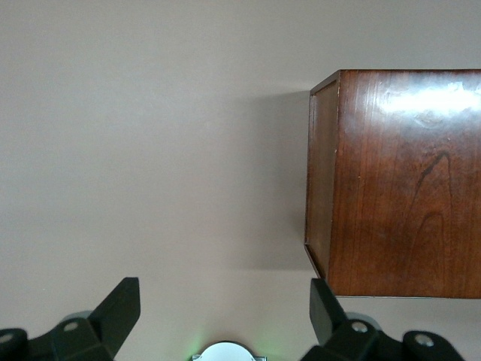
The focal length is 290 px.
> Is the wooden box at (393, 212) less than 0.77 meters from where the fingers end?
yep
